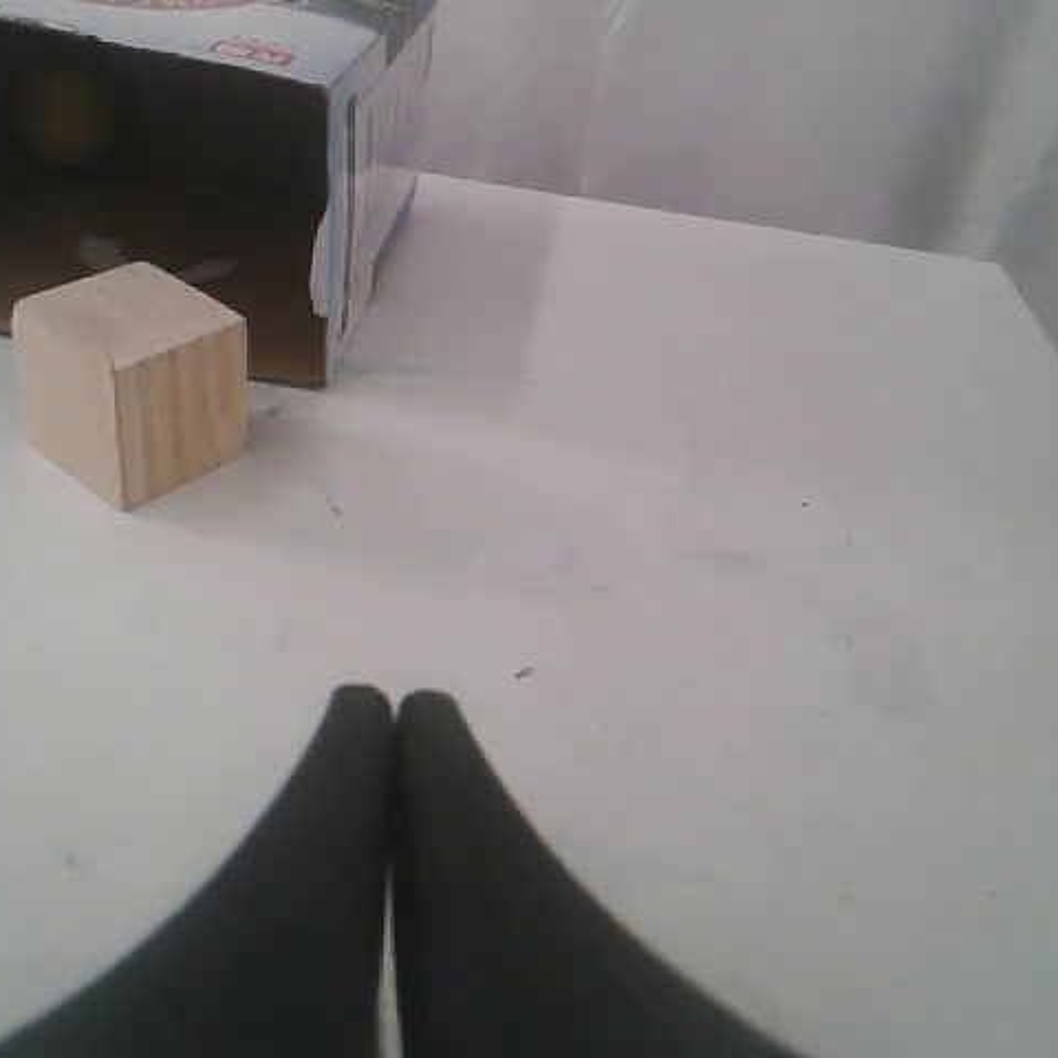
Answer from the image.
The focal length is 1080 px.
Not the length, the width: how wide is the yellow tennis ball at (67, 111)?
=> 2.3 inches
